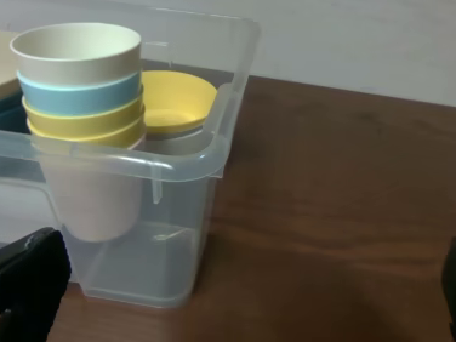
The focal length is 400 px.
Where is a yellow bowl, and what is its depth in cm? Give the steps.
Location: (63, 127)
Edge pixels: (29, 118), (141, 114)
Size in pixels = √((141 − 29)² + (118 − 114)²) = 112 px
Physical size ≈ 6.5 cm
Distance = focal length × physical size / size in pixels = 400 × 6.5 / 112 = 23.2 cm
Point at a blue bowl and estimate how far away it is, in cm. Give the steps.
Location: (55, 100)
Edge pixels: (25, 94), (137, 93)
Size in pixels = √((137 − 25)² + (94 − 93)²) = 112 px
Physical size ≈ 6.2 cm
Distance = focal length × physical size / size in pixels = 400 × 6.2 / 112 = 22.1 cm
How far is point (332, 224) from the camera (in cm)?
34.8
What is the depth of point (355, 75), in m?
0.593
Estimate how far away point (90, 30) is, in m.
0.261
